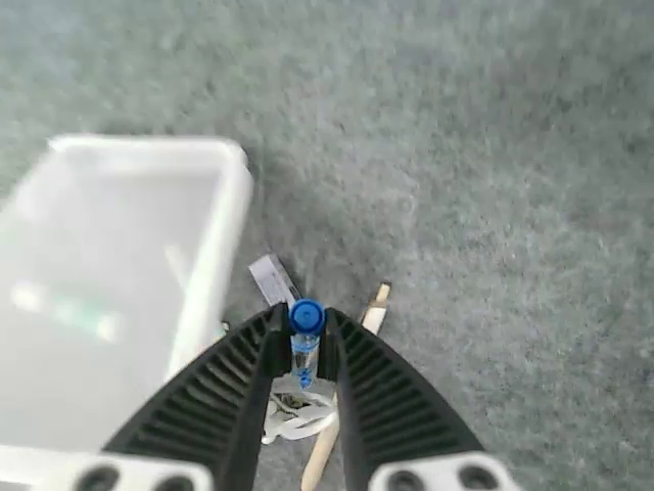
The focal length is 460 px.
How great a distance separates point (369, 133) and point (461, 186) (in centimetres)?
6.4

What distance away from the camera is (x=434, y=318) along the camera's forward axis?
10.98 inches

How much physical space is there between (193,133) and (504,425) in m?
0.264

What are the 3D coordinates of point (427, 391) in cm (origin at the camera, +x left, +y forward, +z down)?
(-1.9, 9.6, 3.0)

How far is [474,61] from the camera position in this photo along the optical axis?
0.269 meters

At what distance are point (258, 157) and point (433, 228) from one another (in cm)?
11.9

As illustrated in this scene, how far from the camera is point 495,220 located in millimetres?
270

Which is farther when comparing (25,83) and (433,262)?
(25,83)

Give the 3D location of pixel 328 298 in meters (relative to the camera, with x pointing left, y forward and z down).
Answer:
(0.006, 0.290, 0.033)

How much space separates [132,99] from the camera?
307mm

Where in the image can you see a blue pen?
(305, 327)

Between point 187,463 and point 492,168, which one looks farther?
point 492,168

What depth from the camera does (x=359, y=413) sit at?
9.3 cm

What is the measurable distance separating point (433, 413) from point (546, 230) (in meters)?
0.206

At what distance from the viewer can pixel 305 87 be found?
0.286 metres

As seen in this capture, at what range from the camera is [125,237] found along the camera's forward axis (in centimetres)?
31.3

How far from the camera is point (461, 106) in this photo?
0.271 meters

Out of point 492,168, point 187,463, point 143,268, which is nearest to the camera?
point 187,463
